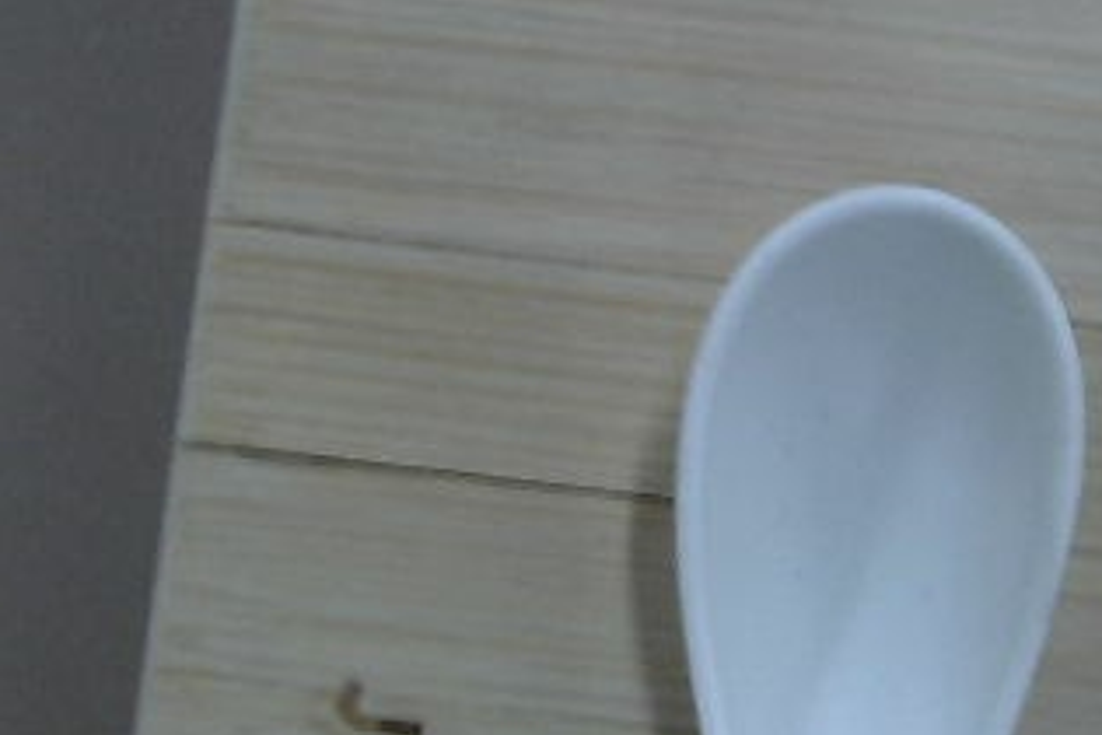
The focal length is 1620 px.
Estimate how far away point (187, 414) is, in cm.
16.3
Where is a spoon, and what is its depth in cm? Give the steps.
Position in the image: (883, 411)
Endpoints: (685, 643), (1038, 658)
Size in the image = √((1038 − 685)² + (658 − 643)²) = 353 px
True size ≈ 3.3 cm
Distance = focal length × true size / size in the image = 1620 × 3.3 / 353 = 15.1 cm
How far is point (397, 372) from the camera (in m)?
0.163
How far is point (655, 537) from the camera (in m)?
0.161
